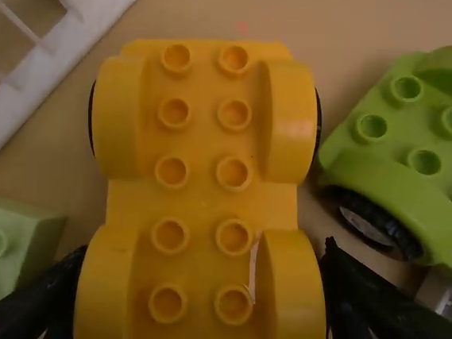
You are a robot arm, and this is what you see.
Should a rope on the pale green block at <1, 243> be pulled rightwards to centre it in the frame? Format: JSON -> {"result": "yes"}
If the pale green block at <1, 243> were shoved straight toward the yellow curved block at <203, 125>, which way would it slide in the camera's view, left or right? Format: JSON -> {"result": "right"}
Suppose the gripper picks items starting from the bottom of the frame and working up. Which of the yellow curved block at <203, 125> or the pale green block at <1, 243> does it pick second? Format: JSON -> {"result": "the yellow curved block"}
